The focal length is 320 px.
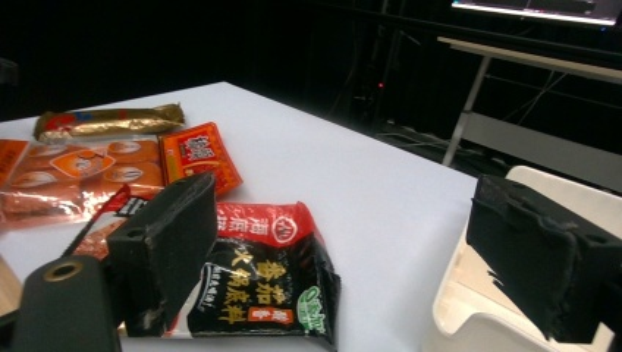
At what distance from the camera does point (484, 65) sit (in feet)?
4.898

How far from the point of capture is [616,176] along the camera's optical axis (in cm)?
136.6

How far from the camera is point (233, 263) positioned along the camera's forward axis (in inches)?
10.82

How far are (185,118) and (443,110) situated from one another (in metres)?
1.957

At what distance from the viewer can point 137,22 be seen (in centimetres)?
112.8

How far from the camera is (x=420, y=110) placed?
7.281ft

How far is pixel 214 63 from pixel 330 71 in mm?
562

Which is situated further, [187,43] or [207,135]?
[187,43]

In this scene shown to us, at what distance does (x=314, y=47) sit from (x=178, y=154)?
124.5 cm

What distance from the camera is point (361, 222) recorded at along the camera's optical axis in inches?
14.68

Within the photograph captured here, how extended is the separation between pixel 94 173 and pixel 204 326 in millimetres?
237

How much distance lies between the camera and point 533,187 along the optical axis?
0.335 metres

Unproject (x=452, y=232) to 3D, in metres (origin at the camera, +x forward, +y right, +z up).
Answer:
(0.377, 0.168, -0.068)

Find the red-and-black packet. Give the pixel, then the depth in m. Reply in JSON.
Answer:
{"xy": [264, 286], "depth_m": 0.262}

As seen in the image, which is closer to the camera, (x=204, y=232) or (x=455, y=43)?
(x=204, y=232)

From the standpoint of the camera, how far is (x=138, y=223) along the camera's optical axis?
2.60 inches

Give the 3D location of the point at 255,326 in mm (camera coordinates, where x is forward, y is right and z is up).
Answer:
(221, -38, -105)

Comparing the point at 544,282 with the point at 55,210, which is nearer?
the point at 544,282
